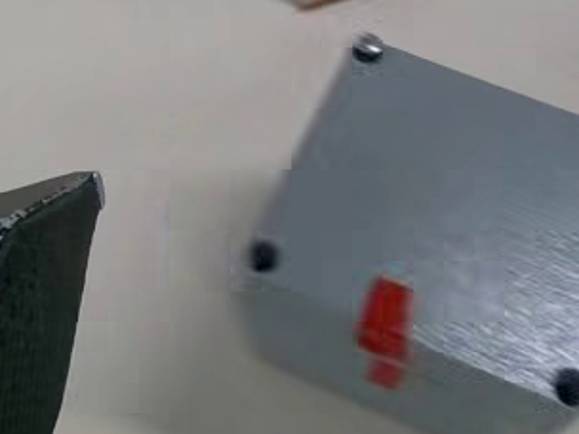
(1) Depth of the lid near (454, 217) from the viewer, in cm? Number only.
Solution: 14.6
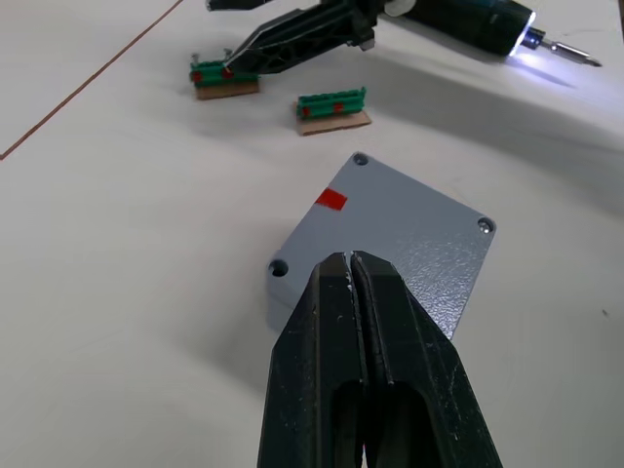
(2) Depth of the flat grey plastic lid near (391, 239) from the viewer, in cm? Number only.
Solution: 13.9
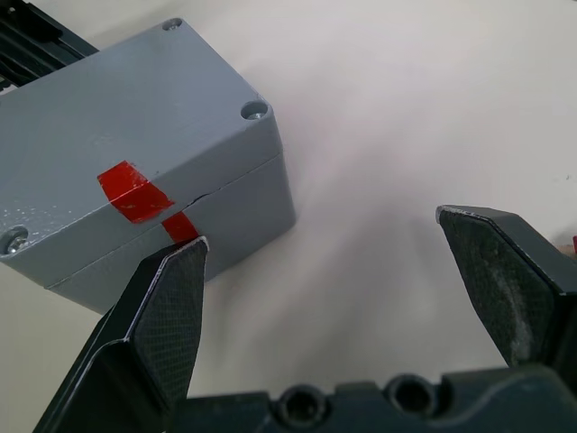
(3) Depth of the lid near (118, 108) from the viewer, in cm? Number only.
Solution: 9.9
